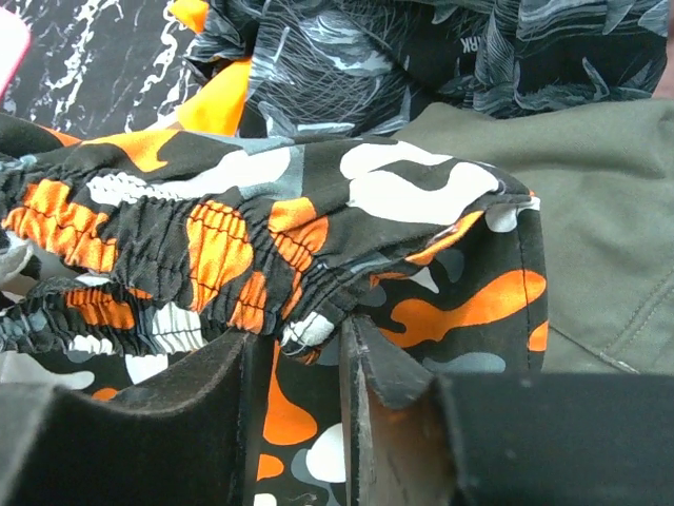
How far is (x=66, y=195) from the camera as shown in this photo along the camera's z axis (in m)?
0.106

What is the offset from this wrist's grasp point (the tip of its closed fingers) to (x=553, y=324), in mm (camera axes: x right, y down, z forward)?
(109, 13, 59)

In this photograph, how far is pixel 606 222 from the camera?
19.9cm

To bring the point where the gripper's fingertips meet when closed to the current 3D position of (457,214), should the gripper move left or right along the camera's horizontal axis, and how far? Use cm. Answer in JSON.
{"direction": "right", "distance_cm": 4.1}

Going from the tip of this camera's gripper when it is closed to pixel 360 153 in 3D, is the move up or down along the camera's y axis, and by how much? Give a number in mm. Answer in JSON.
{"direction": "up", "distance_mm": 47}

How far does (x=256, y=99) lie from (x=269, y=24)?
0.179 feet

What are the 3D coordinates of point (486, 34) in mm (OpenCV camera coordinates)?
(71, -104, 219)

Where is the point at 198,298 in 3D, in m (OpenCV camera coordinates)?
(-0.034, 0.011, 0.110)

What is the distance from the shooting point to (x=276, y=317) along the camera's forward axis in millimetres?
113

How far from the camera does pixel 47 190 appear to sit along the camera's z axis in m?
0.105

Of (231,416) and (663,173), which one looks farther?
(663,173)

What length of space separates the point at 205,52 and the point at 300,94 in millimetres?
119

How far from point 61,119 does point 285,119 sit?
0.308 meters

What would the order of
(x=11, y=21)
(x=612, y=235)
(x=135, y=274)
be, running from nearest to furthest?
1. (x=135, y=274)
2. (x=612, y=235)
3. (x=11, y=21)

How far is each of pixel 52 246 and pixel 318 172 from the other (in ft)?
0.221

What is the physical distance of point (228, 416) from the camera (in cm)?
7.8

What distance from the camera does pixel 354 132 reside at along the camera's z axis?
0.327m

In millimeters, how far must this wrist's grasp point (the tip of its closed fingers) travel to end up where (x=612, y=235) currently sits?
140

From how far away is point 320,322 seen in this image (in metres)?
0.114

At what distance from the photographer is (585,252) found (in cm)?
20.1

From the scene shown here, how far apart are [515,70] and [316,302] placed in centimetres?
16.7

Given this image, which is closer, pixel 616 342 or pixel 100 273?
pixel 100 273

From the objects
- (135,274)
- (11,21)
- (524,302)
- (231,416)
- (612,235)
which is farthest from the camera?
(11,21)

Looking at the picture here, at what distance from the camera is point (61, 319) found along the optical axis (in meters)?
0.122

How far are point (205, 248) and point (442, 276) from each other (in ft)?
0.251

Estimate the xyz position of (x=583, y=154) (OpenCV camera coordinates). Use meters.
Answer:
(0.112, -0.045, 0.209)

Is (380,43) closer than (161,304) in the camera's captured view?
No
